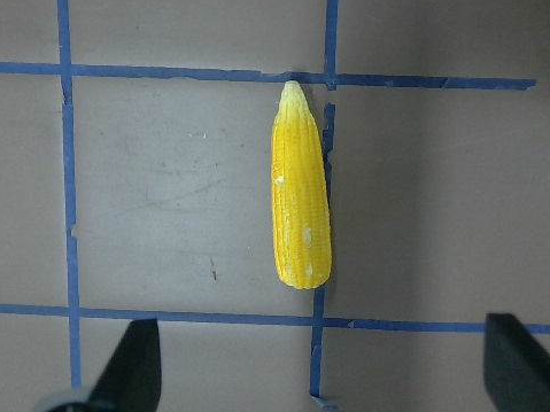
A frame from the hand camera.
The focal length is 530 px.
**does the gripper's pointing line pass within 2 inches of the corn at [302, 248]
A) No
B) Yes**
A) No

**The corn: how far in front of the fingers, along the direction the hand points?
A) 23 inches
B) 11 inches**
B) 11 inches

